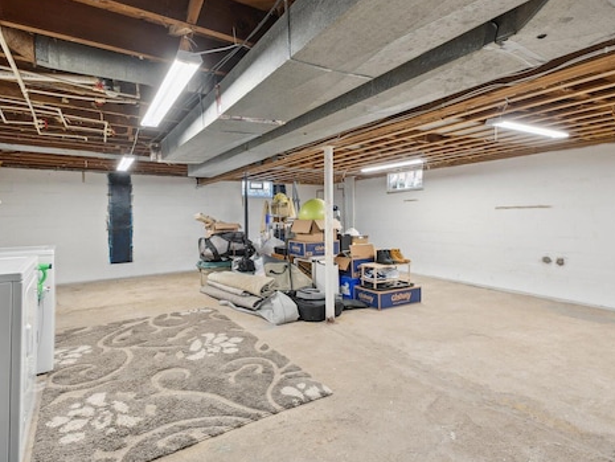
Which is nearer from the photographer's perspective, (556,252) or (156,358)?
(156,358)

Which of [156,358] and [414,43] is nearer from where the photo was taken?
[414,43]

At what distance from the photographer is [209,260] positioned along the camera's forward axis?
6.29m

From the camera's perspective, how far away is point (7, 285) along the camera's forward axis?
152cm

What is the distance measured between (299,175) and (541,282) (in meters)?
5.24

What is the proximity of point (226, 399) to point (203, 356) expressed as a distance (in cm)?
81

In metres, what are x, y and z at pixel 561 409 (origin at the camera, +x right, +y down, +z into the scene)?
(1.79, 1.28, 2.58)

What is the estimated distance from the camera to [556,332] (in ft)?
14.0

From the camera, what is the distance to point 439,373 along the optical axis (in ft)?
10.00

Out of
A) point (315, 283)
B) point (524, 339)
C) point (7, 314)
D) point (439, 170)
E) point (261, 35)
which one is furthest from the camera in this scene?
point (439, 170)

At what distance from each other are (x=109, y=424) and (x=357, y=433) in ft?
5.33

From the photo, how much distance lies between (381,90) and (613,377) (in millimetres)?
3144

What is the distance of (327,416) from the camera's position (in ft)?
7.59

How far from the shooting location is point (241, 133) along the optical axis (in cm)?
328

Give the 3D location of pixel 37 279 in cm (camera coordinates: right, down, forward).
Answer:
(-191, 34, 211)

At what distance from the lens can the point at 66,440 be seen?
1.87 metres

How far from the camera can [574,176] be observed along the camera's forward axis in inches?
228

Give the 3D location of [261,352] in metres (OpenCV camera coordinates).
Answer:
(-0.49, 1.22, 3.26)

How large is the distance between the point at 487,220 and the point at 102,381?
6.92m

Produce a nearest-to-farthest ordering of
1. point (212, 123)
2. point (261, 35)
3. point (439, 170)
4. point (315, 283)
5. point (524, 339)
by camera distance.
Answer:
point (261, 35), point (212, 123), point (524, 339), point (315, 283), point (439, 170)

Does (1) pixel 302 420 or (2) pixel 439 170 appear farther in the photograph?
(2) pixel 439 170

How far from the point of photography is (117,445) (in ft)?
6.11

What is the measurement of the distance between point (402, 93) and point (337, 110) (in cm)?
57
